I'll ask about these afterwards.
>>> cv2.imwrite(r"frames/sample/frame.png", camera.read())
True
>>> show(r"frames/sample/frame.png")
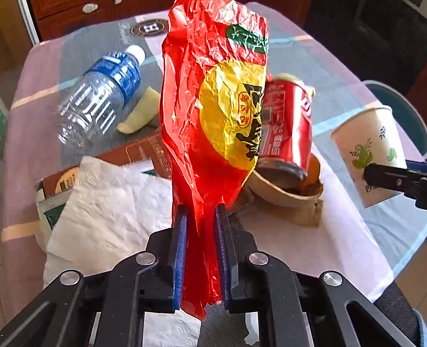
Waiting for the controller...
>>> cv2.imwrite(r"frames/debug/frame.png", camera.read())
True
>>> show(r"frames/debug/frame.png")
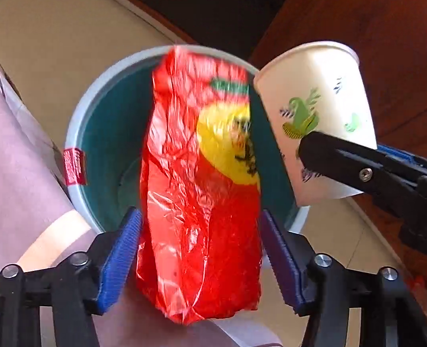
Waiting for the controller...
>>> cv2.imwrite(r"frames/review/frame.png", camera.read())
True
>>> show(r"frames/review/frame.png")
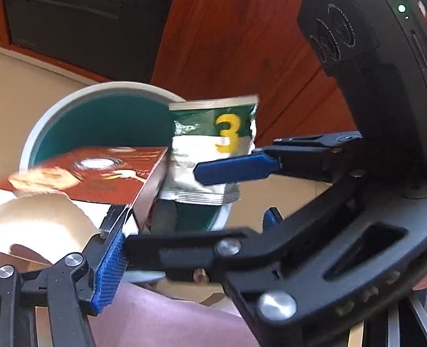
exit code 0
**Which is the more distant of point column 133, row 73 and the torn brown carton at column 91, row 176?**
Point column 133, row 73

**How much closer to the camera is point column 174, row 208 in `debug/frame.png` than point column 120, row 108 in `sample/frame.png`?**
136 millimetres

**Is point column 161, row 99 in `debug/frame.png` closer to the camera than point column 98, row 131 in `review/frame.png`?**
Yes

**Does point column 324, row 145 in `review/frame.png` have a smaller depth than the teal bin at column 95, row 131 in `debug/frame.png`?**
Yes

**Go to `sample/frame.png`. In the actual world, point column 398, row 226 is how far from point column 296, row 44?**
370 millimetres

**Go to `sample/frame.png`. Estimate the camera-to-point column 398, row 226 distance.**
237 millimetres

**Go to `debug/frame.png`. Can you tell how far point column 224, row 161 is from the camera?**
139 millimetres

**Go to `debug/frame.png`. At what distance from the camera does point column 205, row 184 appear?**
131 millimetres

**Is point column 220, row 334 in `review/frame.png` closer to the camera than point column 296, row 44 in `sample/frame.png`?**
Yes

